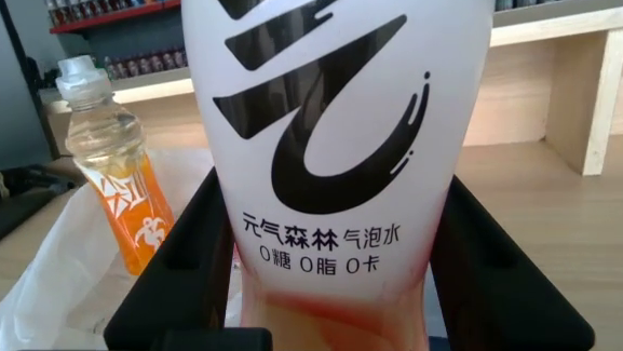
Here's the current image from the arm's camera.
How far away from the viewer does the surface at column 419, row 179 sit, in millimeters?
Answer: 80 millimeters.
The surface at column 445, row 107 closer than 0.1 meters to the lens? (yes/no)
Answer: Yes.
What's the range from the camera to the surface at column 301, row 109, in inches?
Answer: 3 inches.
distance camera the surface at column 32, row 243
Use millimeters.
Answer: 537 millimeters.
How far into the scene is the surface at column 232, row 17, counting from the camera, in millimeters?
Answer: 62 millimeters.
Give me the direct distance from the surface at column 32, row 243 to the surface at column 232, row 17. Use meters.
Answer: 0.64 meters.
